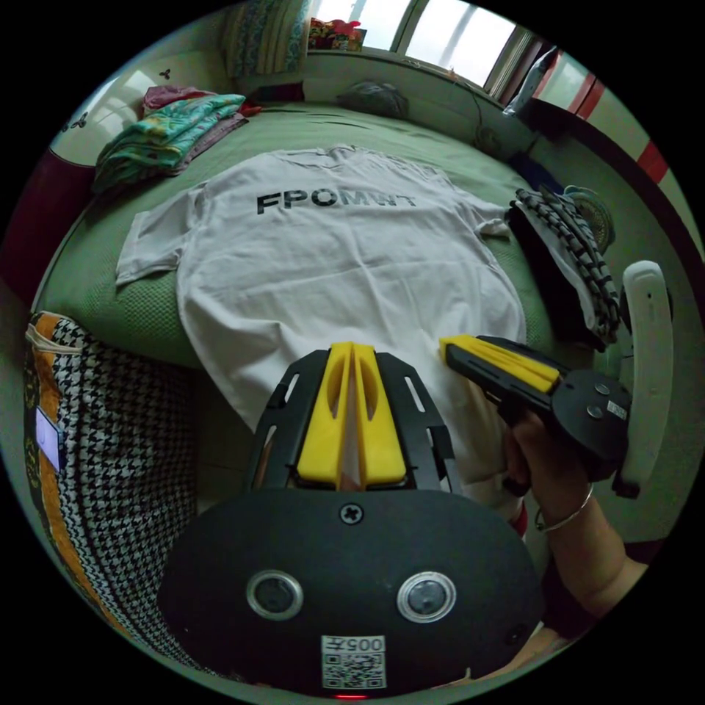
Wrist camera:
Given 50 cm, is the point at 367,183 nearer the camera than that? yes
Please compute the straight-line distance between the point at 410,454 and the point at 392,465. 0.8 cm
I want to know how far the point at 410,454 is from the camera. 6.7 cm
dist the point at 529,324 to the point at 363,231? 32.5 cm
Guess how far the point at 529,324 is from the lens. 28.9 cm
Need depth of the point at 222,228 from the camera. 23.4 cm
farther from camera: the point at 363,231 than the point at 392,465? yes
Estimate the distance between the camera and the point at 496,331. 27.0 cm
